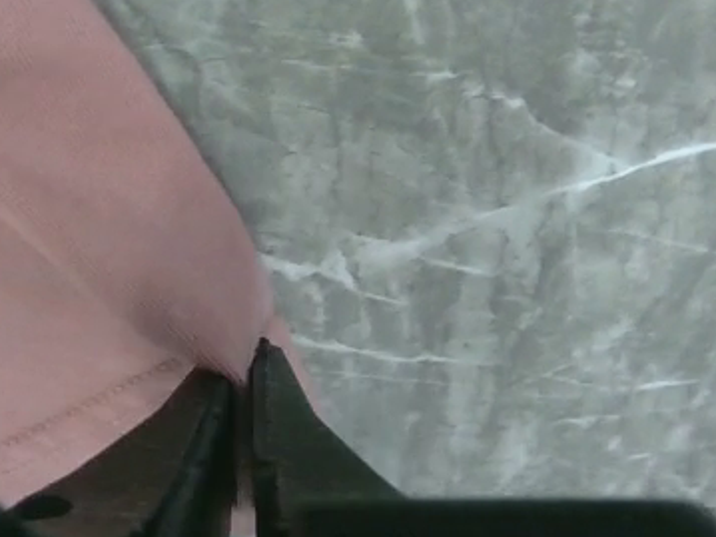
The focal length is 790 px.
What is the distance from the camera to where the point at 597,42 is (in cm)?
14.8

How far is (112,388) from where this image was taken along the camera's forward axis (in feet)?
0.508

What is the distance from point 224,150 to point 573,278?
0.274 ft

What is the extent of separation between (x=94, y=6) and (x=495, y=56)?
7.0 cm

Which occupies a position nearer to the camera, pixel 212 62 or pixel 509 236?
pixel 212 62

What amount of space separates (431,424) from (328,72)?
3.57 inches

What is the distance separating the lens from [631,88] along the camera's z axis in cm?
15.5

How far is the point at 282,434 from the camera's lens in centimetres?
9.8

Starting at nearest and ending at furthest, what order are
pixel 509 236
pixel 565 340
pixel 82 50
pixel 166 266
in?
pixel 82 50 → pixel 166 266 → pixel 509 236 → pixel 565 340

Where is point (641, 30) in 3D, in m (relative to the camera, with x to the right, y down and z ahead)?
(0.052, -0.044, 0.150)

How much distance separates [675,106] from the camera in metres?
0.161

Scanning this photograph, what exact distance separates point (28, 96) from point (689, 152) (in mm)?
129

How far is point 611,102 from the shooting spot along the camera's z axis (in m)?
0.156

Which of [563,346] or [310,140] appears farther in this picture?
[563,346]

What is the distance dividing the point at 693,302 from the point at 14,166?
152 millimetres

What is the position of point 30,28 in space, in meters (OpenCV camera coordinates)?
(-0.050, -0.037, 0.115)

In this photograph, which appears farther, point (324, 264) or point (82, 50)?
point (324, 264)

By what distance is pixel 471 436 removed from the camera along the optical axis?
0.195 m

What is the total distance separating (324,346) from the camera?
0.167 m

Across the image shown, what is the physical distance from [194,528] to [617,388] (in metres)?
0.136

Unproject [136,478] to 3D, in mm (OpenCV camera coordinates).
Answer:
(-24, 23, 83)

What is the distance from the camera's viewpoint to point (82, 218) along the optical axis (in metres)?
0.132

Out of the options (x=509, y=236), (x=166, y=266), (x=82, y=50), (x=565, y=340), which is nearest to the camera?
(x=82, y=50)
